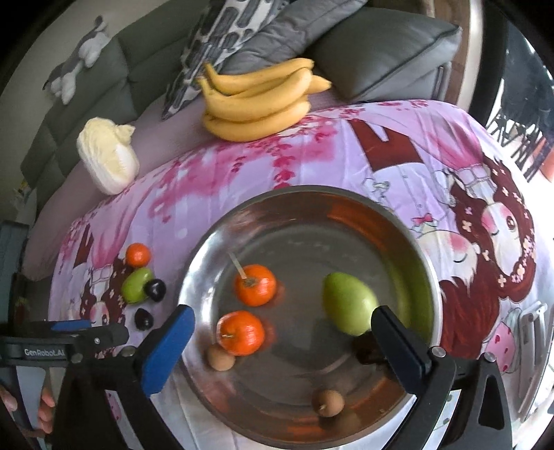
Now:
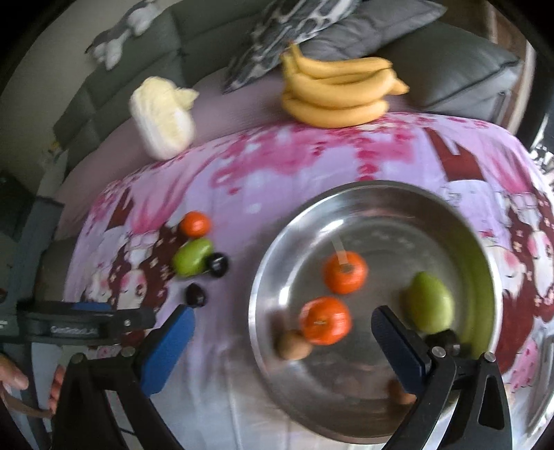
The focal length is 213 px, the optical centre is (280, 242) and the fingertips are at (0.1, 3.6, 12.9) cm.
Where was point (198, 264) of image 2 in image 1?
[141, 291]
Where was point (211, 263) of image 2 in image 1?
[150, 289]
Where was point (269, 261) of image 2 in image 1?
[189, 283]
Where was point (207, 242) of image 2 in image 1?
[147, 270]
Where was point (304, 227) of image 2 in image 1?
[218, 246]
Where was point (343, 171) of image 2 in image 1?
[259, 183]
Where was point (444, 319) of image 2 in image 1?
[365, 319]
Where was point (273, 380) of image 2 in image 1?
[203, 391]
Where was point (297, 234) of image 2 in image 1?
[212, 254]
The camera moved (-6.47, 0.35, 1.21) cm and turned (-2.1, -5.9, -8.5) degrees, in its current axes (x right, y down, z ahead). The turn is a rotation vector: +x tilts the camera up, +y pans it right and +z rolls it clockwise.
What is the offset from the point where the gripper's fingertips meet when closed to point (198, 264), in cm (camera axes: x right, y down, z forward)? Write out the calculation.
Same point in image 1: (141, 291)
Lens distortion: too large to triangulate
Depth ≈ 22.5 cm
Right of the camera ≈ -9.3 cm
Down from the camera ≈ 2.4 cm
From the fingertips = (right, down, depth) - fingertips = (-9.3, 2.4, 22.5) - (0.1, 3.6, 12.9) = (-9.4, -1.2, 9.6) cm
Between the fingers? no
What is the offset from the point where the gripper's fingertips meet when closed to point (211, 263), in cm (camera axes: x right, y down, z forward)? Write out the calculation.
Same point in image 1: (150, 289)
Lens distortion: too large to triangulate
Depth ≈ 21.7 cm
Right of the camera ≈ -7.4 cm
Down from the camera ≈ 2.2 cm
From the fingertips = (right, down, depth) - fingertips = (-7.4, 2.2, 21.7) - (0.1, 3.6, 12.9) = (-7.5, -1.4, 8.8) cm
Between the fingers? no
